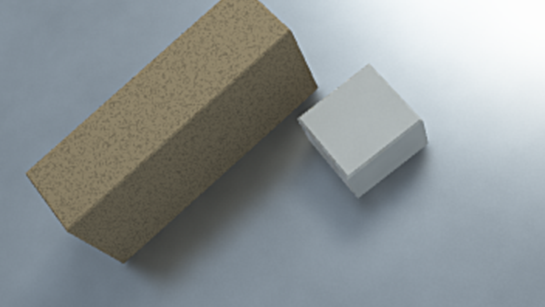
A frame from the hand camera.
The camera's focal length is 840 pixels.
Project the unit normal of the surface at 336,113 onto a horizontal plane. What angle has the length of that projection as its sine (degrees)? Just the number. 0
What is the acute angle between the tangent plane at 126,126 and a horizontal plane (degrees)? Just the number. 0
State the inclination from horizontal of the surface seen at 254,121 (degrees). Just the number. 90
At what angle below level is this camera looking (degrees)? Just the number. 66
